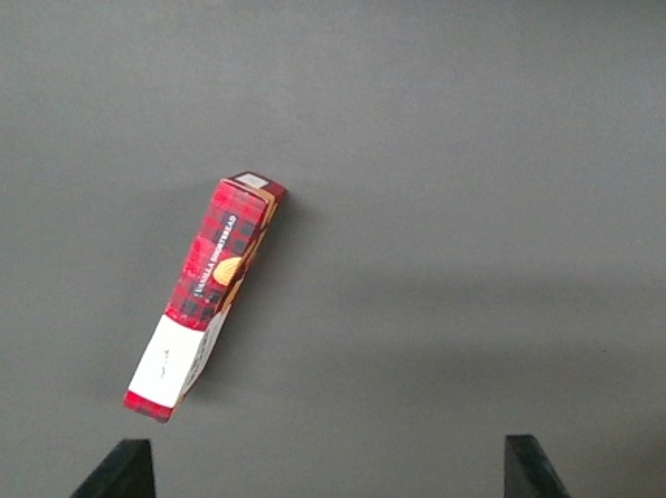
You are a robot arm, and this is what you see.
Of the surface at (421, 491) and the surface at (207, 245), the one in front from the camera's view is the surface at (207, 245).
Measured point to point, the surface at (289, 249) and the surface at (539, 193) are 9.4 inches apart.
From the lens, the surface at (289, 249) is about 22.4 inches away.
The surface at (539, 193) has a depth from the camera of 21.5 inches.
